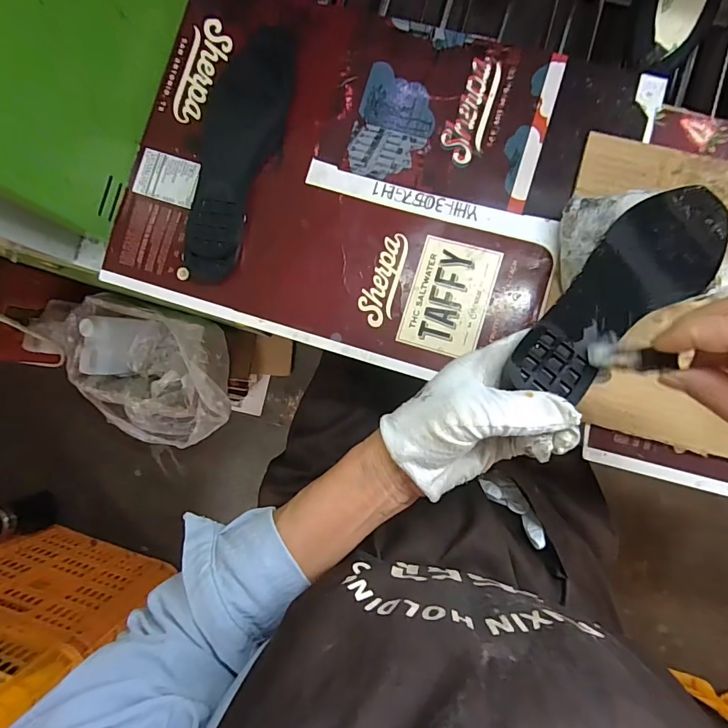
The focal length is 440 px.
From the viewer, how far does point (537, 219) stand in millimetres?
403

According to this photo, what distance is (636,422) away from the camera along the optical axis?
0.380 metres

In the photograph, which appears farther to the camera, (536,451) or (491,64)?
(491,64)

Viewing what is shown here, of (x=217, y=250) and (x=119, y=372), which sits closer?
(x=217, y=250)

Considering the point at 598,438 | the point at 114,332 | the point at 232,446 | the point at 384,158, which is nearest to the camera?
the point at 598,438

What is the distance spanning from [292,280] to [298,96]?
184 millimetres

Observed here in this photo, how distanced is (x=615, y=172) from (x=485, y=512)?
1.048 ft

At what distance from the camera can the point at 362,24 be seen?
43.2 cm

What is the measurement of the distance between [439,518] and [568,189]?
31.7 centimetres

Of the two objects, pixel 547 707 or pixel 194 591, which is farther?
pixel 194 591

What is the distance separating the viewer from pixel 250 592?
0.929ft

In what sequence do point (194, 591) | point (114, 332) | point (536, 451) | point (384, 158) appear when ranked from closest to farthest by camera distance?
point (536, 451)
point (194, 591)
point (384, 158)
point (114, 332)

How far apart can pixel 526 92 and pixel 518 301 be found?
20.1 cm

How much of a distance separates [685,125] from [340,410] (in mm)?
443

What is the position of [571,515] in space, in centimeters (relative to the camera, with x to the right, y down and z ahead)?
(22.0, 16.0, 46.4)

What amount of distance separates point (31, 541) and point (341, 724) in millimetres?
1385

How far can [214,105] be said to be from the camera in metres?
0.438

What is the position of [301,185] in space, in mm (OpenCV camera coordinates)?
(-60, -173, 426)

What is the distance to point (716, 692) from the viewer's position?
44.01 inches

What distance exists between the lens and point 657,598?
1.152m

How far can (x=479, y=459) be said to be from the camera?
0.937 feet

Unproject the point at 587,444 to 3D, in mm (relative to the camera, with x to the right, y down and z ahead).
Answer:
(197, 71, 386)

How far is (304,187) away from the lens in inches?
16.80
